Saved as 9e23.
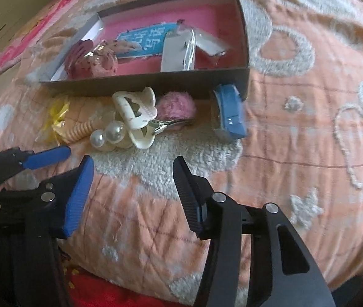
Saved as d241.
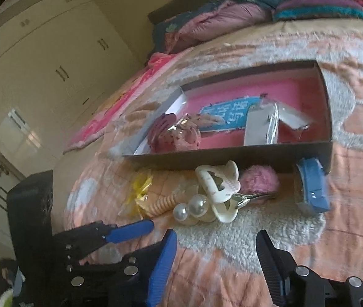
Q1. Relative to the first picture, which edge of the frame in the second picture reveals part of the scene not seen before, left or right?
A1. left

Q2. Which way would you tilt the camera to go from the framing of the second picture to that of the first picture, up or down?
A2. down

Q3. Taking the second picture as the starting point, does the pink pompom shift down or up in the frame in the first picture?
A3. up

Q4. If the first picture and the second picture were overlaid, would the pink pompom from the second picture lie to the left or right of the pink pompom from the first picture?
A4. right

